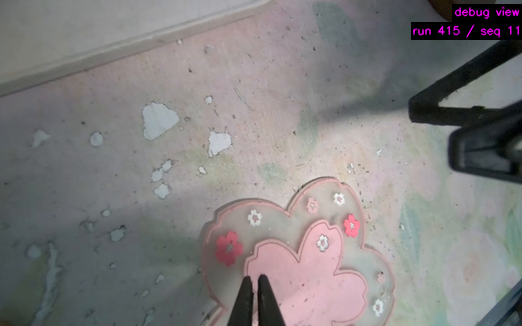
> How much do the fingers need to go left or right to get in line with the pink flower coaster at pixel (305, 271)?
Right by 3.7 centimeters.
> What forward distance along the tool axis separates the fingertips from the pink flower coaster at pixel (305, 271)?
2.5 centimeters.
